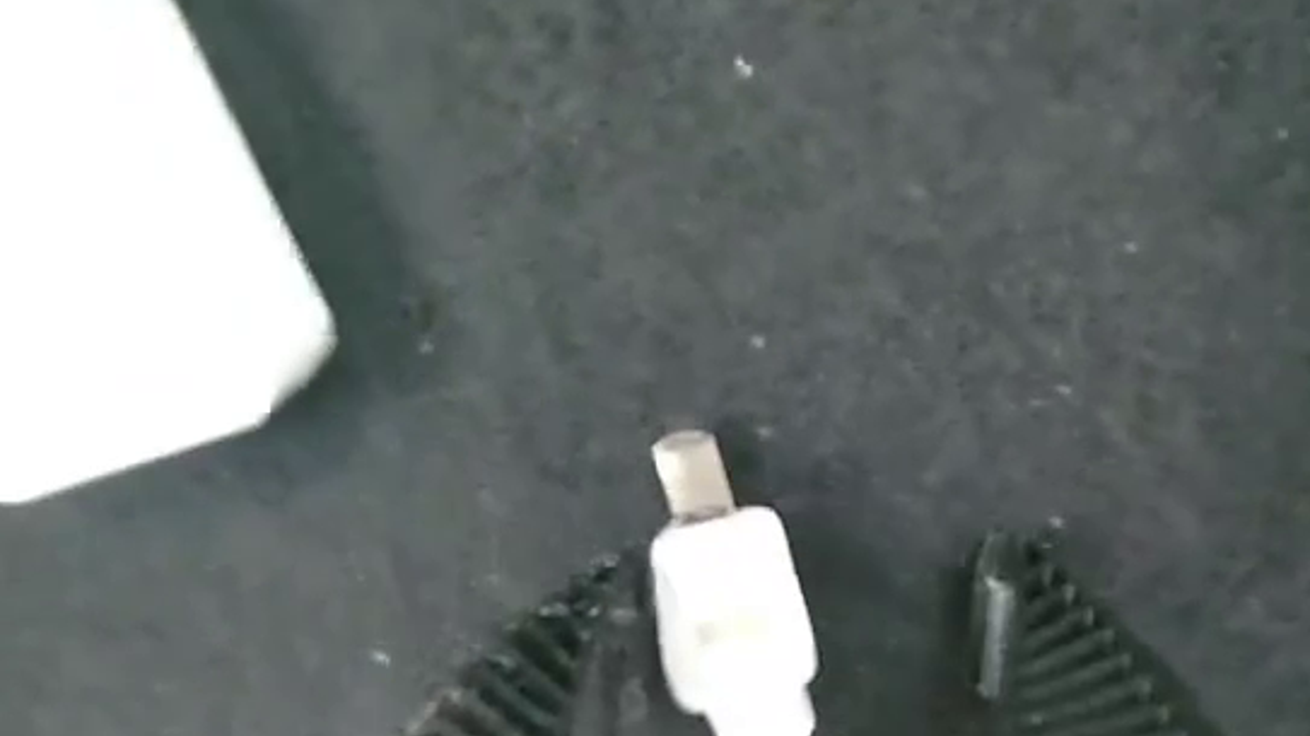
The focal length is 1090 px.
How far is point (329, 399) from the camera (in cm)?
11.3
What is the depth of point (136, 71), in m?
0.098
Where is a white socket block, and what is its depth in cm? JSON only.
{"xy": [162, 312], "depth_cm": 10.4}
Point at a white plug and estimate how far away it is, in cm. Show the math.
Location: (737, 638)
Edge pixels: (663, 647), (811, 626)
Span in pixels = sqrt((811 - 663)**2 + (647 - 626)**2) = 149 px
Actual span ~ 1.6 cm
Depth = focal length * actual span / span in pixels = 1090 * 1.6 / 149 = 11.7 cm
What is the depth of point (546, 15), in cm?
9.9
